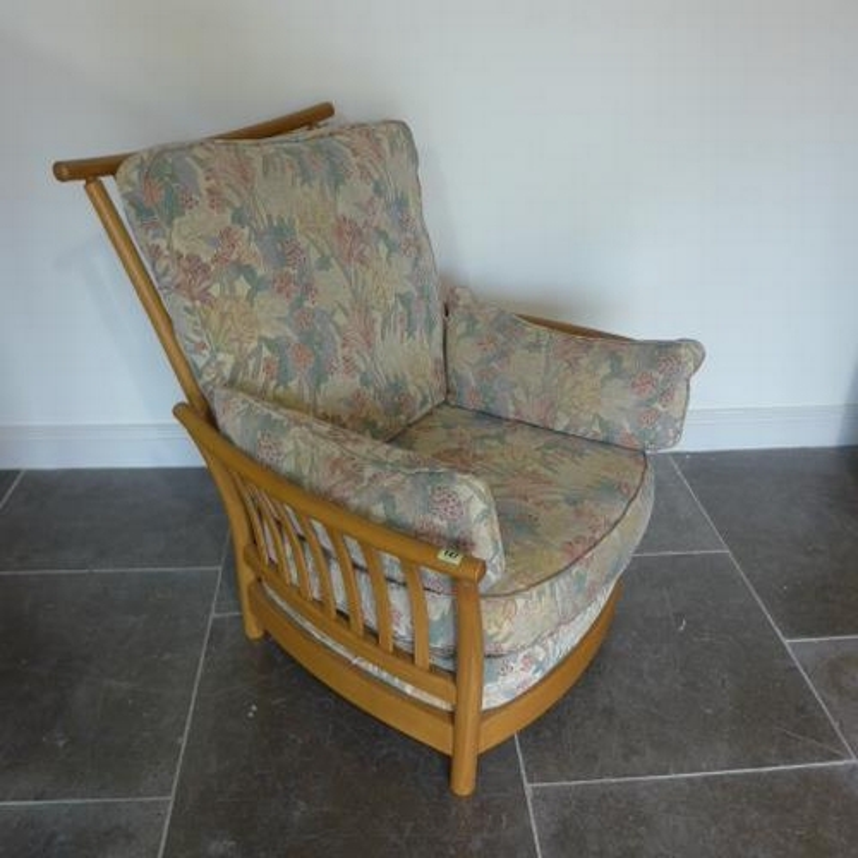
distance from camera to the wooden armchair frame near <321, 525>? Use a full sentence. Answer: As far as I can tell, the wooden armchair frame near <321, 525> is 5.7 feet from the camera.
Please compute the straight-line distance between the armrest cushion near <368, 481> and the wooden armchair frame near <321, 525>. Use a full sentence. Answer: Measured in 3D, the distance from the armrest cushion near <368, 481> to the wooden armchair frame near <321, 525> is 0.4 feet.
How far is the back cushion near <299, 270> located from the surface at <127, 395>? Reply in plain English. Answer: Straight-line distance, the back cushion near <299, 270> to the surface at <127, 395>: 2.8 feet.
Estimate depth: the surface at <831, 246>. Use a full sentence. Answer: From the lens, the surface at <831, 246> is about 8.4 feet away.
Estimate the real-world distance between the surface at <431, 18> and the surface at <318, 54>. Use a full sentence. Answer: In the real scene, the surface at <431, 18> and the surface at <318, 54> are separated by 0.8 feet, point to point.
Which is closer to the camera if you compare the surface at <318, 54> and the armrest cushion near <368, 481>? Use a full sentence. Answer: Out of the surface at <318, 54> and the armrest cushion near <368, 481>, closest to the camera is the armrest cushion near <368, 481>.
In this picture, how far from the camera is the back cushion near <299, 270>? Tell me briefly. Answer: The depth of the back cushion near <299, 270> is 6.3 feet.
